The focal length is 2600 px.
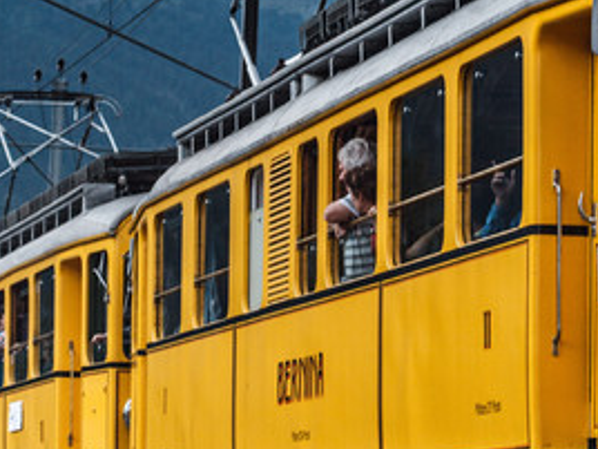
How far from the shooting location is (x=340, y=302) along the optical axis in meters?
13.6

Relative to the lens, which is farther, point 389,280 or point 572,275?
point 389,280

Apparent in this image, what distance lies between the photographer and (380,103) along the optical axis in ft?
42.7

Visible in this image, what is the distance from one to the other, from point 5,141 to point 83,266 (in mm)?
7925

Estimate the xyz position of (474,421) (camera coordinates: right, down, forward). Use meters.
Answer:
(0.78, 0.87, 11.57)

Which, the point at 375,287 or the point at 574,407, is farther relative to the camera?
the point at 375,287

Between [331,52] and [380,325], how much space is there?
7.77 ft

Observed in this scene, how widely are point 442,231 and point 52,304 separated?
10589mm

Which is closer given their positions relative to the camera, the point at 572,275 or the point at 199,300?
the point at 572,275

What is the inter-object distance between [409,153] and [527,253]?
5.77ft

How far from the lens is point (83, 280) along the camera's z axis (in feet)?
69.5

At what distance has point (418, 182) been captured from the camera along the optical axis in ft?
40.5

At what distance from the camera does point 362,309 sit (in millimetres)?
13213

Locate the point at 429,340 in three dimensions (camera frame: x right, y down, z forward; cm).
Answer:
(61, 54, 1213)

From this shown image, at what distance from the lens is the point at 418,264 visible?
40.2 ft

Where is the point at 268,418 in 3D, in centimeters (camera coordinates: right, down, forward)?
(-18, 114, 1523)

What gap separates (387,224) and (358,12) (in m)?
2.59

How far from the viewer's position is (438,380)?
1204 centimetres

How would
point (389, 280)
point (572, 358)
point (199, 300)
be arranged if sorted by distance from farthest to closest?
point (199, 300)
point (389, 280)
point (572, 358)

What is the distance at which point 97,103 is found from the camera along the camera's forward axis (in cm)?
3190

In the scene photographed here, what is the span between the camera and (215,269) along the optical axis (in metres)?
16.5

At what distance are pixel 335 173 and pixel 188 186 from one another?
146 inches

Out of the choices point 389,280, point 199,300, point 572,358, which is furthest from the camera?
point 199,300
